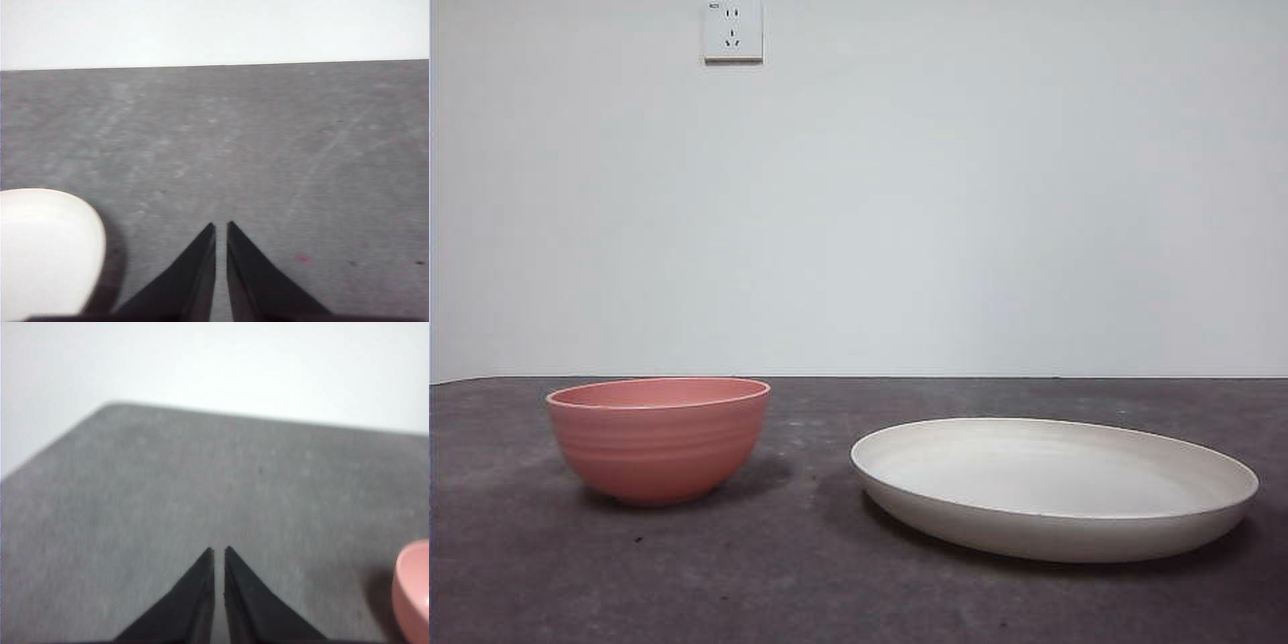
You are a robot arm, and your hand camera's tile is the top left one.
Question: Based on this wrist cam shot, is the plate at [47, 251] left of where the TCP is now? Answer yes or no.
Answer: Yes.

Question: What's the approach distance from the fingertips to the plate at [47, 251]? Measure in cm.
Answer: 11

